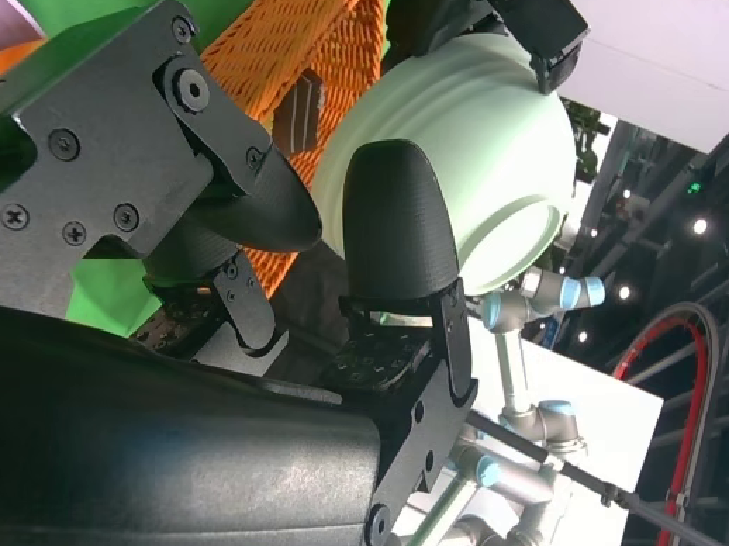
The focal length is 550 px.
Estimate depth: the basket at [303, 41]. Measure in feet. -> Around 1.2 ft.
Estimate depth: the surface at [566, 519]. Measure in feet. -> Around 6.2 ft.
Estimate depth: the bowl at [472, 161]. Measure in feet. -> Around 1.1 ft.
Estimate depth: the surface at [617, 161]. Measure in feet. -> Around 18.7 ft.
